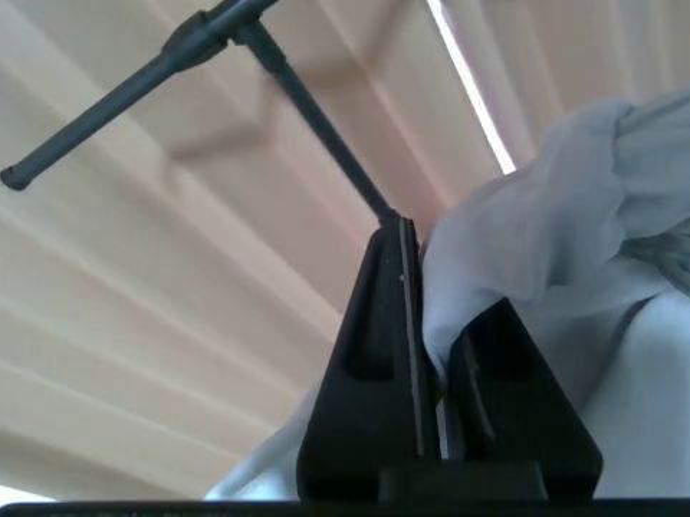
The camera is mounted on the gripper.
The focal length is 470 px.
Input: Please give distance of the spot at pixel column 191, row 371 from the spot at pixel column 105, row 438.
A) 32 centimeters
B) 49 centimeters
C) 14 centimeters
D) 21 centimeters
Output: A
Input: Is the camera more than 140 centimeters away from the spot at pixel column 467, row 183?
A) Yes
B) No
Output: B
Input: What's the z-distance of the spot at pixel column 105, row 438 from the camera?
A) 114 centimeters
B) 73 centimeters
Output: A
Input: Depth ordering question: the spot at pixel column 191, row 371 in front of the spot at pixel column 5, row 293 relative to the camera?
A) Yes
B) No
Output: B
